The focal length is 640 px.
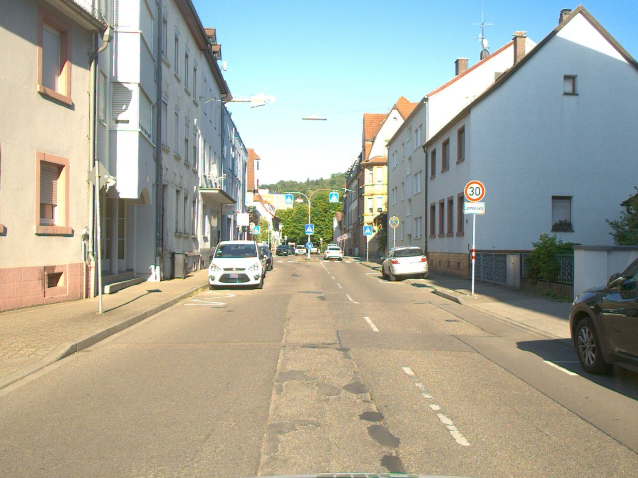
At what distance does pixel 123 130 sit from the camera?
1893cm

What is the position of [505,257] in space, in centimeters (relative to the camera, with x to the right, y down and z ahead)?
(650, 60, 2226)

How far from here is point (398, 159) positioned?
49.5 m

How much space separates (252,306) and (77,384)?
28.8 ft

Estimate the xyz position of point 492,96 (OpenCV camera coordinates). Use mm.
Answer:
(7457, -5840, 27441)

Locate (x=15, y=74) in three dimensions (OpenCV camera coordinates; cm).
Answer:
(-631, -327, 1353)

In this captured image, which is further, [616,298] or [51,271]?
[51,271]

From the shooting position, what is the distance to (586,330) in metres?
7.85

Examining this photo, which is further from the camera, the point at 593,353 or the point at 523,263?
the point at 523,263

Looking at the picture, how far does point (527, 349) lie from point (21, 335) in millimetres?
7477

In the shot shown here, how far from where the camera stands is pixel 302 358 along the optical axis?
27.4ft

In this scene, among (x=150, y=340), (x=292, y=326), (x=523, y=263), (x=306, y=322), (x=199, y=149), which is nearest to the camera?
(x=150, y=340)

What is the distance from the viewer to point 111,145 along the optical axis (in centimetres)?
1891

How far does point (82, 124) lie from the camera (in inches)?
638

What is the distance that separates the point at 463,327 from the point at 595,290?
184 inches

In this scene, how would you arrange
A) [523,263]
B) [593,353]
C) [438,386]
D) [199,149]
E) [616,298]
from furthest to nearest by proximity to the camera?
1. [199,149]
2. [523,263]
3. [593,353]
4. [616,298]
5. [438,386]

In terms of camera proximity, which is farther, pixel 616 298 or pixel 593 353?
pixel 593 353

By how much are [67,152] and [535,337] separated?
37.1ft

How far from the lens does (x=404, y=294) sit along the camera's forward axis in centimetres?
2012

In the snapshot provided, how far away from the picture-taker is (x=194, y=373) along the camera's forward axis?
7461 millimetres

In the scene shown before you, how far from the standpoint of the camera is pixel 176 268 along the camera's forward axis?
26318 mm

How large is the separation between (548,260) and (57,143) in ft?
43.3

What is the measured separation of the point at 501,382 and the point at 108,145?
48.5 feet
